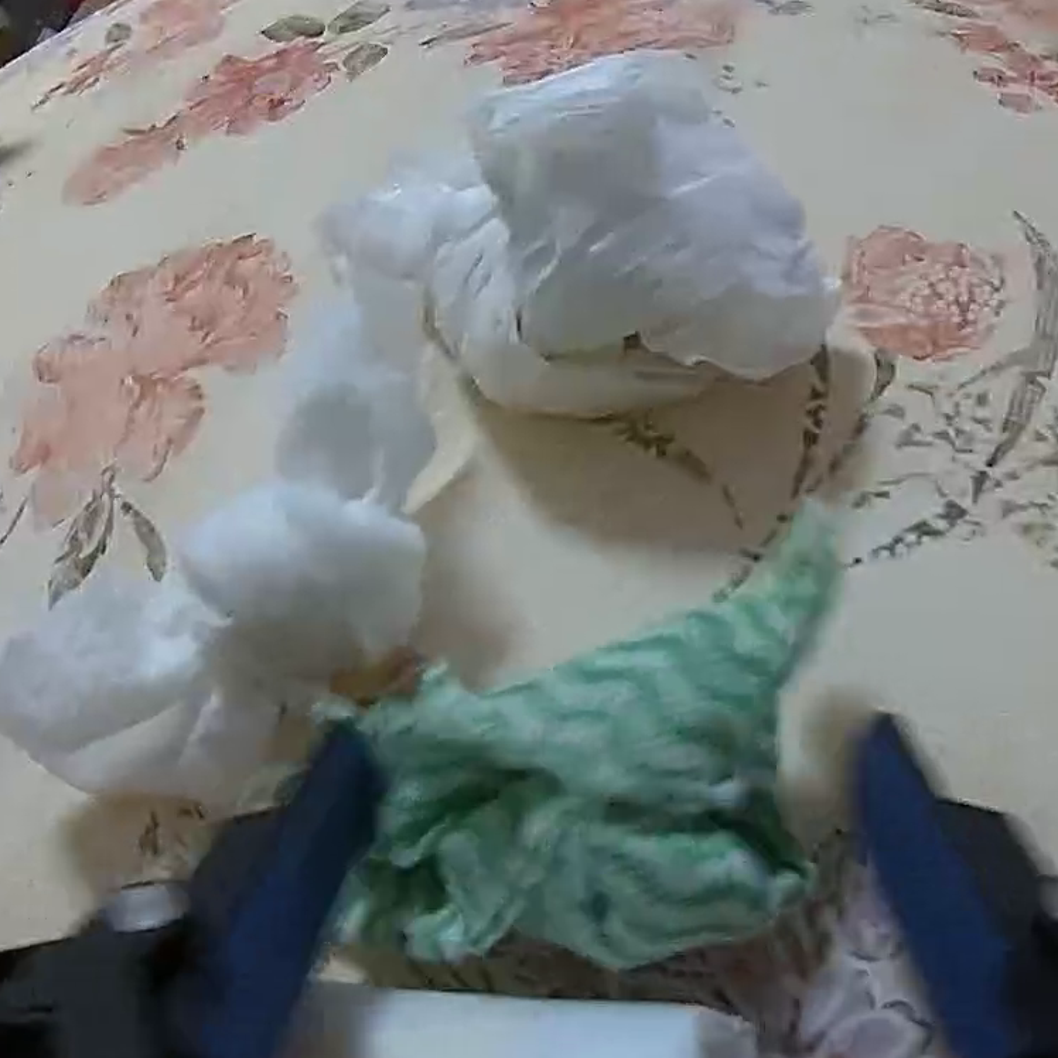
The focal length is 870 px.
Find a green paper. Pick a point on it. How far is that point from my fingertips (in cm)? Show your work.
Where the fingertips would meet: at (624, 755), depth ≈ 12.9 cm
Green paper: at (590, 806), depth ≈ 10.3 cm
Ahead = object depth − fingertip depth = 10.3 − 12.9 = -2.6 cm
Right of the fingertips ≈ -0.4 cm
Down from the fingertips ≈ -0.1 cm
Total distance = √(ahead² + right² + down²) = √((-2.6)² + (-0.4)² + (-0.1)²) = 2.6 cm
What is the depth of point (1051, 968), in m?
0.07
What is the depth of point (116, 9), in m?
0.57
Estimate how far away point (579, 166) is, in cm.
13.7
